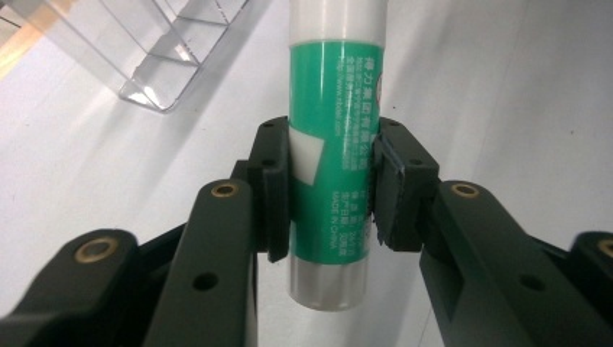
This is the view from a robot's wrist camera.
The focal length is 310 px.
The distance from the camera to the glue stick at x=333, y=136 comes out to 90 mm.
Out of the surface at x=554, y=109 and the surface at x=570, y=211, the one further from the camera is the surface at x=554, y=109.
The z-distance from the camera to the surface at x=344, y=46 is 84 mm.
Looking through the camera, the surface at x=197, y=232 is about 63 mm away.
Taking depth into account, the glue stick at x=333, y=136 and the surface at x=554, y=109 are 136 mm apart.
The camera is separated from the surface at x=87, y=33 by 158 mm.
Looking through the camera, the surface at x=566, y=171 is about 143 mm away.
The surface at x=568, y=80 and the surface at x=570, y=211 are 73 mm apart.
